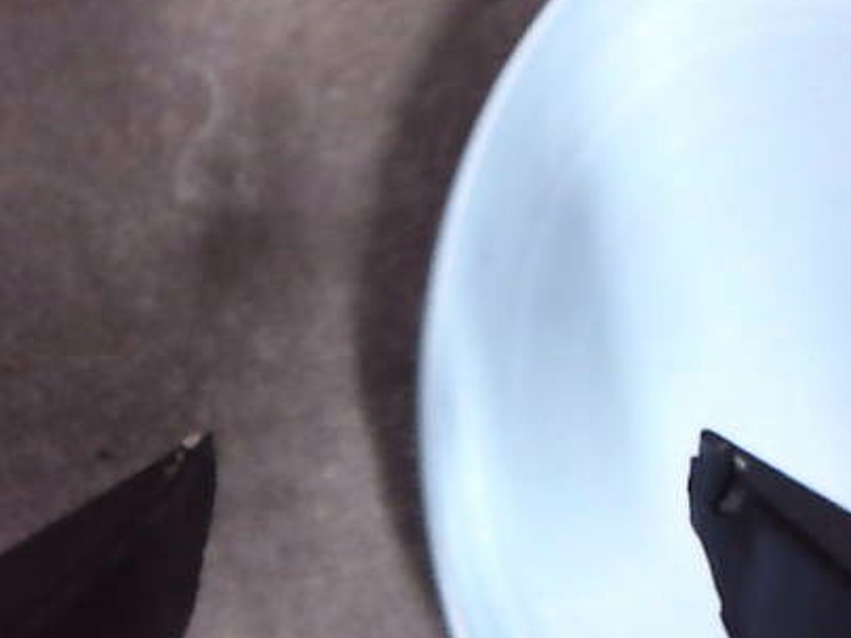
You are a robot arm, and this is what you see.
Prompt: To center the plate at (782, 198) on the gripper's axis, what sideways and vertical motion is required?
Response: You'd move 64 millimeters right and 20 millimeters up.

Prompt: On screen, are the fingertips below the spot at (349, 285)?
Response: Yes.

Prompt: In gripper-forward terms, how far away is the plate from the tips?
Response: Still 65 millimeters.

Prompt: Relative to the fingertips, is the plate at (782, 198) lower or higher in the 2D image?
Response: The plate at (782, 198) is higher in the 2D image.

